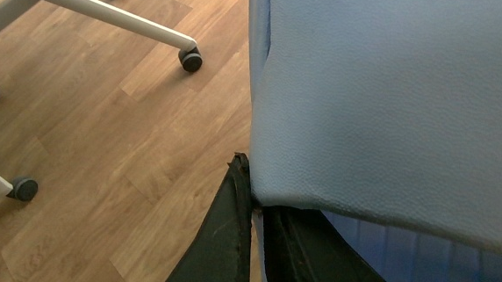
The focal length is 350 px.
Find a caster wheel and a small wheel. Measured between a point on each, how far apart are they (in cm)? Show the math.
Caster wheel: at (190, 59), depth: about 76.1 cm
Small wheel: at (25, 186), depth: about 74.7 cm
Difference in the image plane: about 44.9 cm
Depth difference = 76.1 - 74.7 = 1.4 cm
Straight-line distance = sqrt(difference in the image plane^2 + depth difference^2) = sqrt(44.9^2 + 1.4^2) = 44.9 cm
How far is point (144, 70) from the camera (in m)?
0.873
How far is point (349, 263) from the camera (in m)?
0.060
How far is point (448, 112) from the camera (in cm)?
6.0
